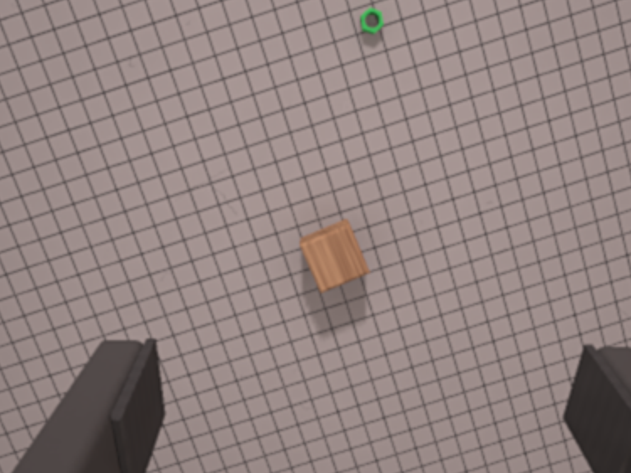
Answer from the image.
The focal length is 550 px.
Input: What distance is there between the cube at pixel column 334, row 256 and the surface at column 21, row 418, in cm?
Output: Looks like 18.1 centimeters.
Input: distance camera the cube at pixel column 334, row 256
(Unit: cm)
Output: 24.6 centimeters.
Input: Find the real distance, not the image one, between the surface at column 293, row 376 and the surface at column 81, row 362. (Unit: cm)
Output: Just about 10.6 centimeters.
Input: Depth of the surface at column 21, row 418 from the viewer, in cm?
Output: The camera is 28.2 centimeters from the surface at column 21, row 418.
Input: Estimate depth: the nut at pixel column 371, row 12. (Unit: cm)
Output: Looks like 25.1 centimeters.
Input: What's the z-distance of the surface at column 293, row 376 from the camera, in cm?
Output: It's about 27.9 centimeters away.
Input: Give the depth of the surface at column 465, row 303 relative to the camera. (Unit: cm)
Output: The depth is 27.4 centimeters.
